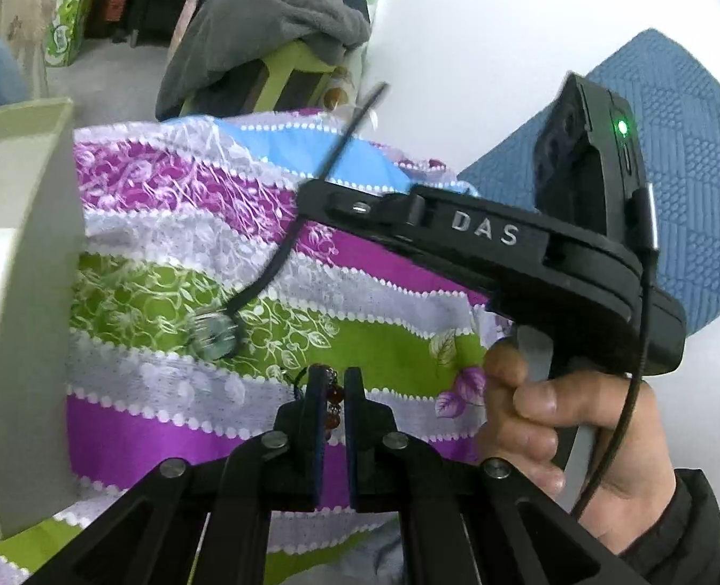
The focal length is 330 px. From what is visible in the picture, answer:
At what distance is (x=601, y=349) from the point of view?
0.094m

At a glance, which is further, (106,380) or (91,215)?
(91,215)

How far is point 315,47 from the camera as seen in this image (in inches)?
20.13

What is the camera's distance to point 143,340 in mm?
163

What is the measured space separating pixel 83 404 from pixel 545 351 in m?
0.230

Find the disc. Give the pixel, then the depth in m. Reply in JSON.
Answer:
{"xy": [213, 332], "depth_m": 0.188}

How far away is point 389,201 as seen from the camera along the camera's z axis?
0.376ft

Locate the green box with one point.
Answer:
[28, 305]

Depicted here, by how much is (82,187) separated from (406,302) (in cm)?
30.6

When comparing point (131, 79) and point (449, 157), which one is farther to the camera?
point (131, 79)

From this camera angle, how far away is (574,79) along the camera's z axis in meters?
0.094

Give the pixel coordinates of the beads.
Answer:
(333, 399)

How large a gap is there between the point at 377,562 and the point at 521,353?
0.223 m

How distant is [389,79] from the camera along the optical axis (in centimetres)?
67.0

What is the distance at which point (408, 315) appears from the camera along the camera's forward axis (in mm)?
314

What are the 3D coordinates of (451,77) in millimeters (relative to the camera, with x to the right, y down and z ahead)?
(186, -413, 522)

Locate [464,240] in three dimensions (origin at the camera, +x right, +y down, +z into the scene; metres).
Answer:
(0.030, -0.015, 0.090)

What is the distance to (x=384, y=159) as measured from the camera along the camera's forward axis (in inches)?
14.49

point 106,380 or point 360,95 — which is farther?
point 360,95

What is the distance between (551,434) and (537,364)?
3.0cm

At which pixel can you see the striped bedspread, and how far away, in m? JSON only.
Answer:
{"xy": [192, 229], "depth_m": 0.210}
